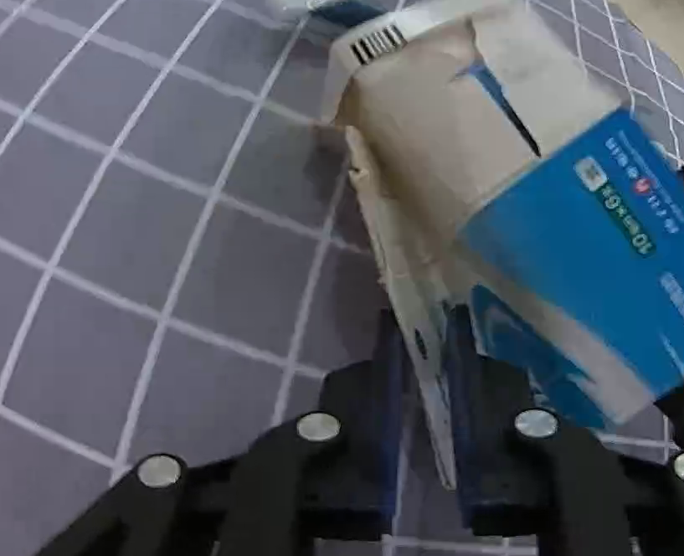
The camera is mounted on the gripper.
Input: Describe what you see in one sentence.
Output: My black gripper's fingers are around a flap of an open, blue-and-white cardboard box on a grey surface with a white grid pattern.
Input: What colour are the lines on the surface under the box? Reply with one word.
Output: White
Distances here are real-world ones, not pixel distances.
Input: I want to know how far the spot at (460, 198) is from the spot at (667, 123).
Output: 193 millimeters
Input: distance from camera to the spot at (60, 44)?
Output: 133 millimeters
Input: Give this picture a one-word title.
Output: Packaging
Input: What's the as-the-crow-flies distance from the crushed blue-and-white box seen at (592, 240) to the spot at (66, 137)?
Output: 137 millimeters
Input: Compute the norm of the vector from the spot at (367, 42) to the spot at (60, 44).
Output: 99 millimeters
